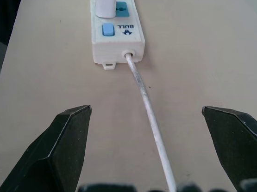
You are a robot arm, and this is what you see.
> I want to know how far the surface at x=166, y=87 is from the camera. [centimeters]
20.5 centimeters
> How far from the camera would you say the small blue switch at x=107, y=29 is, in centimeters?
18.6 centimeters
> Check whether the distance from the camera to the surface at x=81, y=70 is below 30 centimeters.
Yes
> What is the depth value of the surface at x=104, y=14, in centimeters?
19.5 centimeters
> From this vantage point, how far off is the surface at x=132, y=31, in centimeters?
19.4 centimeters
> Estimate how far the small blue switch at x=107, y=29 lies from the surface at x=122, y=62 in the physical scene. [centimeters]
3.7 centimeters
